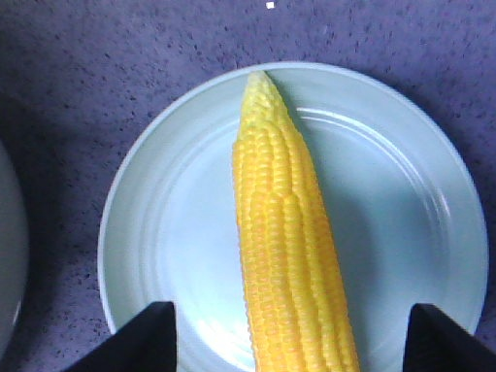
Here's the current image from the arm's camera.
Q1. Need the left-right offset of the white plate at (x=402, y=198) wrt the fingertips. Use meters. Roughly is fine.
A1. right: 0.06m

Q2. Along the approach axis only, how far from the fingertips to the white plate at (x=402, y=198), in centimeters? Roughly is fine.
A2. approx. 14cm

